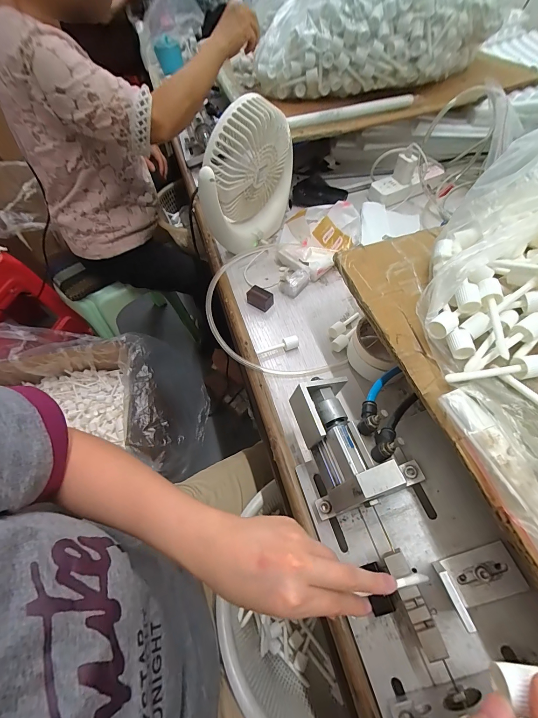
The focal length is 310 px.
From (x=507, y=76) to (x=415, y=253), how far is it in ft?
2.072

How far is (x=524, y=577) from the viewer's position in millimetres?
244

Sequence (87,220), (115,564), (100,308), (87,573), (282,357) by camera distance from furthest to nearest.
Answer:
(100,308), (87,220), (282,357), (115,564), (87,573)

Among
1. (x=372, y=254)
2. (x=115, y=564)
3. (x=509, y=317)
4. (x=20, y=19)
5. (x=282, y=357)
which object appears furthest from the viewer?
(x=20, y=19)

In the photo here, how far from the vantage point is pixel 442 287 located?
0.280 meters

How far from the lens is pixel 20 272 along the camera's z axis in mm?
1066

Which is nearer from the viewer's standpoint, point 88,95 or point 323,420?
point 323,420

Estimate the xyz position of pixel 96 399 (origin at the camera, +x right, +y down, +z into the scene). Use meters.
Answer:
(-0.477, 0.112, 0.856)

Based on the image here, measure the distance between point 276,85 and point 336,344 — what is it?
56.3 centimetres

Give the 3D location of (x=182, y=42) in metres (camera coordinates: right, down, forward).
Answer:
(-0.303, -1.106, 1.098)

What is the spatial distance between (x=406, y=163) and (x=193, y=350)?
1019 mm

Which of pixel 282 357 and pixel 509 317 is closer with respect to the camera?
pixel 509 317

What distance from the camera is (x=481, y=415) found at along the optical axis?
9.02 inches

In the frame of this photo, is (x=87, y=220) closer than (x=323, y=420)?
No

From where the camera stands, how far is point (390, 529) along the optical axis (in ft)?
0.966

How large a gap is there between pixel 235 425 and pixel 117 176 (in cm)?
80.5

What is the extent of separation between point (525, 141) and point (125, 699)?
567mm

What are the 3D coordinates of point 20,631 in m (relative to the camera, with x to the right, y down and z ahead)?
(-0.132, 0.145, 0.163)

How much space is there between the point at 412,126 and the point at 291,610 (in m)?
0.849

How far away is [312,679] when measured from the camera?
471 millimetres

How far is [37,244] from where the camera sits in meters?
1.335

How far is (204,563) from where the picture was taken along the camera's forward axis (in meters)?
0.236

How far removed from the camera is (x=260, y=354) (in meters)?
0.456
